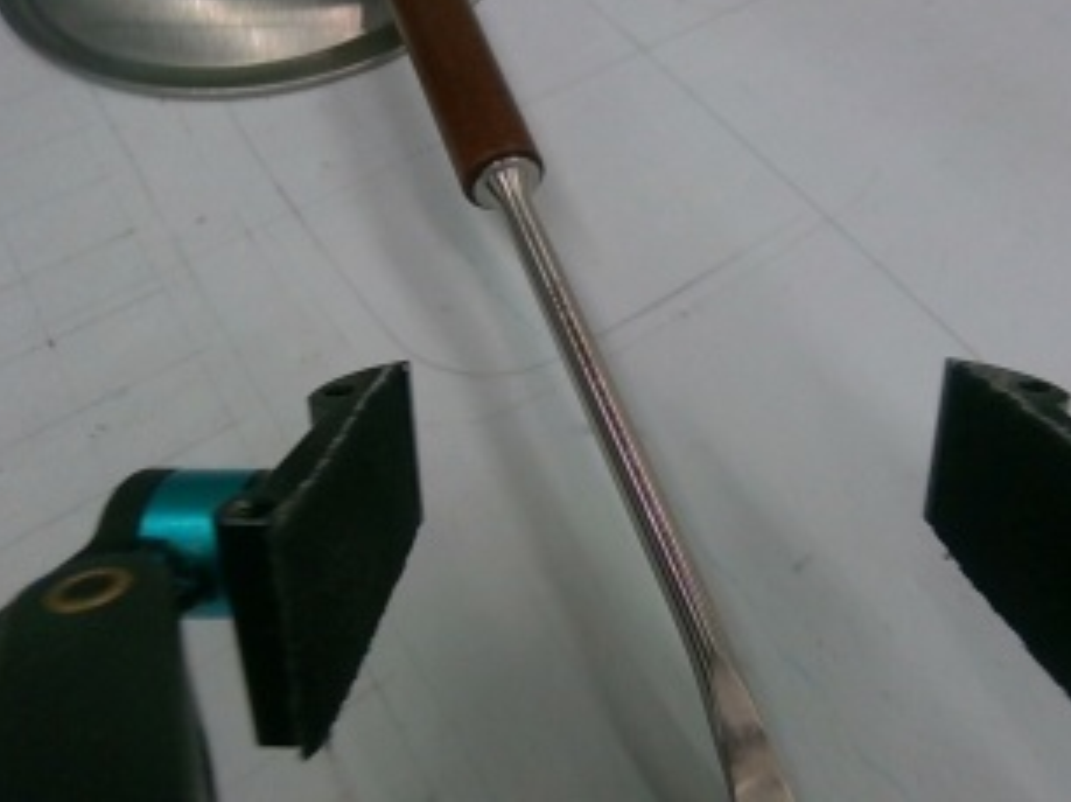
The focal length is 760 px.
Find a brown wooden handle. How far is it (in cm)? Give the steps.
Location: (484, 131)
Endpoints: (421, 83), (492, 55)
Size in pixels = √((492 - 421)² + (83 - 55)²) = 76 px
True size ≈ 1.6 cm
Depth = focal length × true size / size in pixels = 760 × 1.6 / 76 = 16.0 cm
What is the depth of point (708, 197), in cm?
17.9
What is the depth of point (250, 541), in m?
0.064
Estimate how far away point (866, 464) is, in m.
0.147
